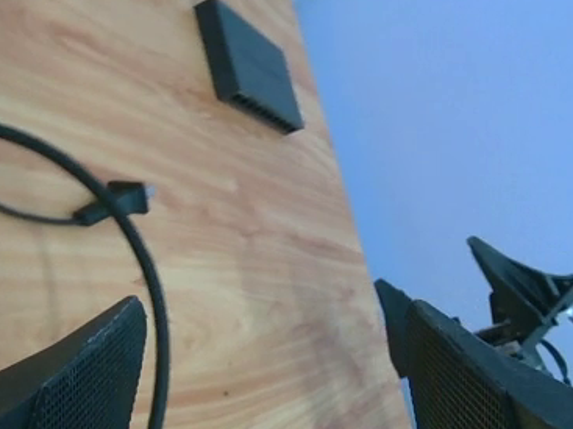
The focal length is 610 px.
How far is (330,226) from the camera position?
75.5 centimetres

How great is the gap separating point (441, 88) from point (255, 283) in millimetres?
507

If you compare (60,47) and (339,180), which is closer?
(60,47)

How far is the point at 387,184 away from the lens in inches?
35.34

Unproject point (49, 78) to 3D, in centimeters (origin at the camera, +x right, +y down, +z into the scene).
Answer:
(-13.9, -7.9, 35.5)

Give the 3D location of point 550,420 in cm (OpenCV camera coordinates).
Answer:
(3.5, 2.7, 8.0)

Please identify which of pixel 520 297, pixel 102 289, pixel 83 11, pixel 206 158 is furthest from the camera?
pixel 206 158

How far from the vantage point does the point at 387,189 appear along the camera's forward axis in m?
0.897

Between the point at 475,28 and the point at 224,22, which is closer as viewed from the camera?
the point at 224,22

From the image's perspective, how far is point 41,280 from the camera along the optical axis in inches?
11.71

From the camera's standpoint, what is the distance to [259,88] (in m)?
0.609

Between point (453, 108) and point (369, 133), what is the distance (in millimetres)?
125

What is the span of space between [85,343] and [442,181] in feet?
2.649

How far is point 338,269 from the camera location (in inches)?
28.61

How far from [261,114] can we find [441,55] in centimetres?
37.9

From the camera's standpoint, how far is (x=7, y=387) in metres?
0.087

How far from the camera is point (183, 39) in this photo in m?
0.542

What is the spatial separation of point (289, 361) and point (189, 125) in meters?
0.217

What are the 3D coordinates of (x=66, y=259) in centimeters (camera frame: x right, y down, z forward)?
(-11.6, 2.4, 31.9)

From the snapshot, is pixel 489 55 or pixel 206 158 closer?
pixel 206 158

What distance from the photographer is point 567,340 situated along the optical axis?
0.794 m

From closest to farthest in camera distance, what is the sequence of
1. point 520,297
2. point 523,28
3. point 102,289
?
point 102,289 < point 520,297 < point 523,28
